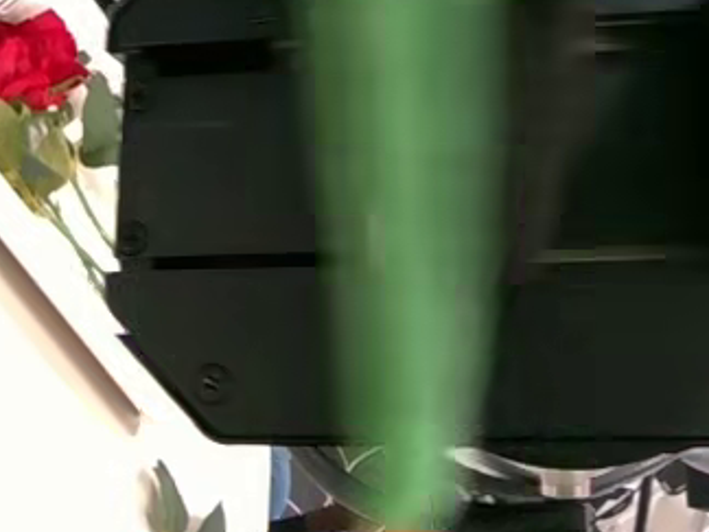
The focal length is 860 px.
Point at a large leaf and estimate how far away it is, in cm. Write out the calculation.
Pixel: (99, 112)
Edges: (100, 75), (100, 165)
Span in the image = 165 − 75 = 90 px
Actual span ≈ 8.2 cm
Depth = focal length × actual span ÷ span in the image = 860 × 8.2 ÷ 90 = 78.4 cm
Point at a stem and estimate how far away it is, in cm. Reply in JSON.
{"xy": [86, 195], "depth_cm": 76.4}
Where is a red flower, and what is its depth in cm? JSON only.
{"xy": [42, 60], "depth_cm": 67.8}
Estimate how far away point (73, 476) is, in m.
0.49
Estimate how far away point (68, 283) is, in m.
0.56
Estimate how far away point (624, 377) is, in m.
0.09
